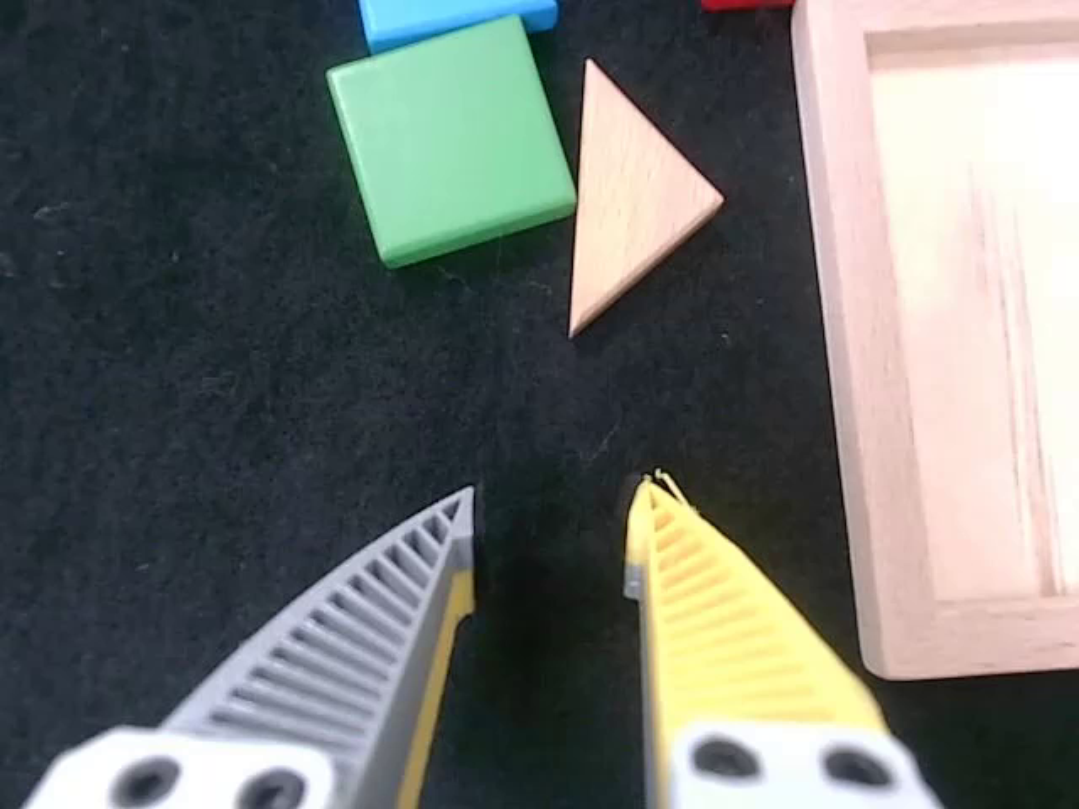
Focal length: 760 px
the green square grasp width (inches) = 1.4
d(the plain wooden triangle located at column 634, row 192, the green square located at column 447, row 135) (inches) = 1.3
